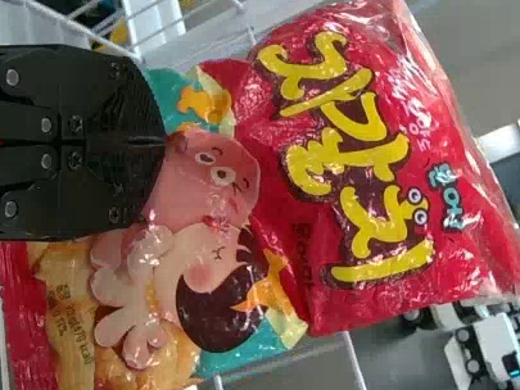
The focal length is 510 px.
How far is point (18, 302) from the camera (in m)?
0.179
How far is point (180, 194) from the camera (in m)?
0.199
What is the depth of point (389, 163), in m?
0.213
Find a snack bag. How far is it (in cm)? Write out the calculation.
Position in the image: (326, 200)
Edge pixels: (4, 306), (469, 135)
Apparent size = √((469 − 4)² + (306 − 135)²) = 495 px
Actual size ≈ 19.6 cm
Distance = focal length × actual size ÷ apparent size = 510 × 19.6 ÷ 495 = 20.2 cm
